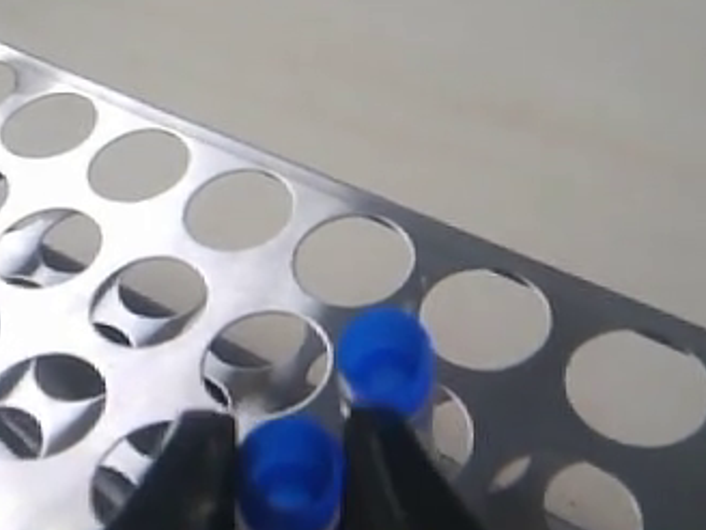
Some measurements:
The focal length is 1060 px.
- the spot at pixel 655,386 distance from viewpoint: 275 millimeters.
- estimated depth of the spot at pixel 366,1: 415 millimeters.
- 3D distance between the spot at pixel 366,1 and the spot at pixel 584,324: 268 millimeters.
